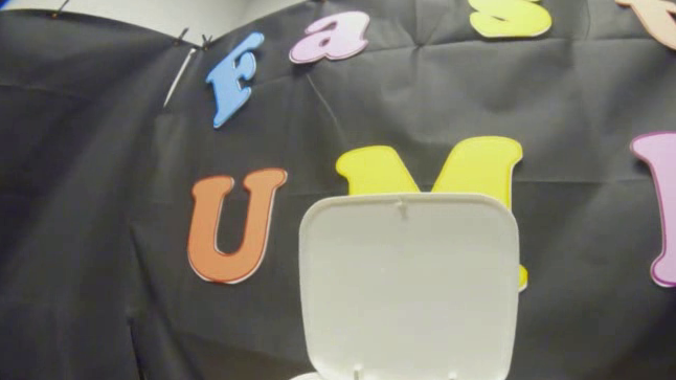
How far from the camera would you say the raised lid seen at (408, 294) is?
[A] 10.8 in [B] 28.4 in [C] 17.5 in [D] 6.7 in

[A]

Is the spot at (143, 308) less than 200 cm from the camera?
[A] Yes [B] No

[A]

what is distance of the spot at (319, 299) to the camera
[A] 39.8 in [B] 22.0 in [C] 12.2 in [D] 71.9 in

[C]

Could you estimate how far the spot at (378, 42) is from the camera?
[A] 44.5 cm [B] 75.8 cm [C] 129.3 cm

[B]

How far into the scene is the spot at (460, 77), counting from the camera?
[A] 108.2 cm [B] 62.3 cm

[B]

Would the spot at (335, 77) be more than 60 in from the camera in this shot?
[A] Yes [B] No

[B]

